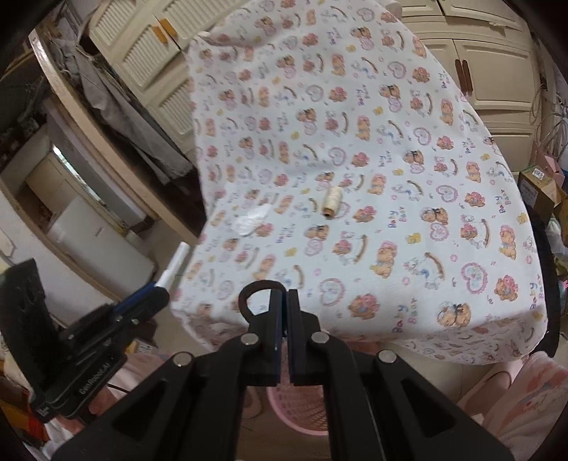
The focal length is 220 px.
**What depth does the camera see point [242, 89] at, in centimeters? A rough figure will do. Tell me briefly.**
About 40 centimeters.

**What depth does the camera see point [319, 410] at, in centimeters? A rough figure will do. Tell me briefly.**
About 42 centimeters.

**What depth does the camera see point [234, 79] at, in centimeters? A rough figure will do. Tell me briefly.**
About 39 centimeters.

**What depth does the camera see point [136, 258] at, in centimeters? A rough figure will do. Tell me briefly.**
About 127 centimeters.

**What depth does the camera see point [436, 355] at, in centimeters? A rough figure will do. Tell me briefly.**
About 37 centimeters.

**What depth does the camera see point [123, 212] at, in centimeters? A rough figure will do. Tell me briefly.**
About 211 centimeters.

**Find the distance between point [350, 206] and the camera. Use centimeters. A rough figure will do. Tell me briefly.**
That's 31 centimeters.

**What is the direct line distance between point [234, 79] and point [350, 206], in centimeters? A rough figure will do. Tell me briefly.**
Around 39 centimeters, point to point.

